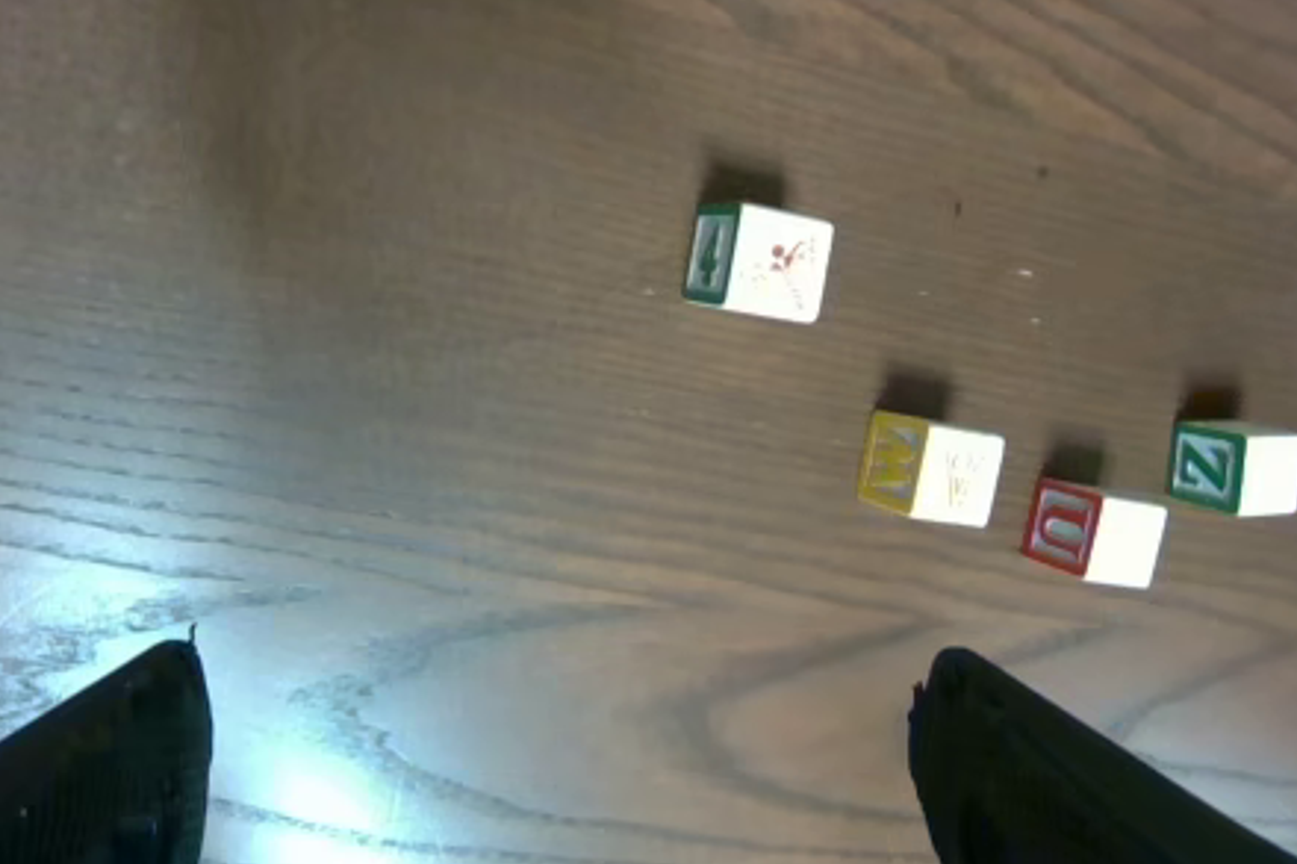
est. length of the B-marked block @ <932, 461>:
1.6 inches
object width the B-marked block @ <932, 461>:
1.1 inches
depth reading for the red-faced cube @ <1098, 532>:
12.6 inches
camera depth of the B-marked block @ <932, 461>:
11.7 inches
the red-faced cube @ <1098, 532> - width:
1.1 inches
